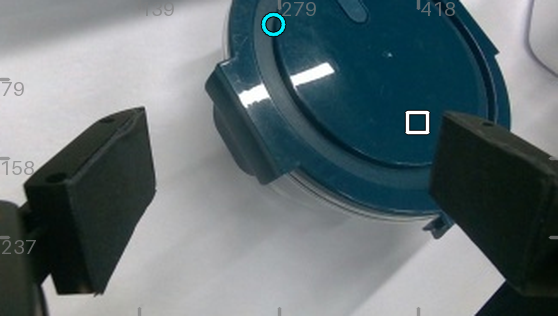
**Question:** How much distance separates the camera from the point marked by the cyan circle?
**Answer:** The point marked by the cyan circle sits about 15.5 cm away.

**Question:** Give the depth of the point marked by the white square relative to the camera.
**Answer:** 16.2 cm.

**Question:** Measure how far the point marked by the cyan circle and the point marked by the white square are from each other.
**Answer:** Approximately 7.5 cm.

